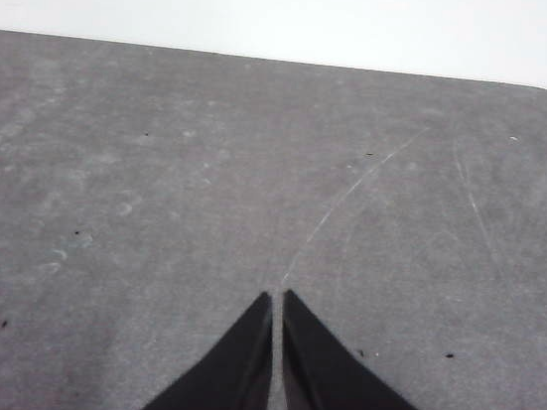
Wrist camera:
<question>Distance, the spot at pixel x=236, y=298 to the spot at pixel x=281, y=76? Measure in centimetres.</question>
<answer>42.3 centimetres</answer>
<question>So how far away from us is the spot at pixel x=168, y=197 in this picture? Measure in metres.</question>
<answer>0.358 metres</answer>
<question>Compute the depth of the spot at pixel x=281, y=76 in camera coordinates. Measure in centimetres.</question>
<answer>62.6 centimetres</answer>
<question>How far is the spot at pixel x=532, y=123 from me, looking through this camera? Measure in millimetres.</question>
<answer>590 millimetres</answer>
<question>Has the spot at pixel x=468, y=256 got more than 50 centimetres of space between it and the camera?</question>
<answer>nope</answer>
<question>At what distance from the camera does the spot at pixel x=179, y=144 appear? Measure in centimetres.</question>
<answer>43.2 centimetres</answer>
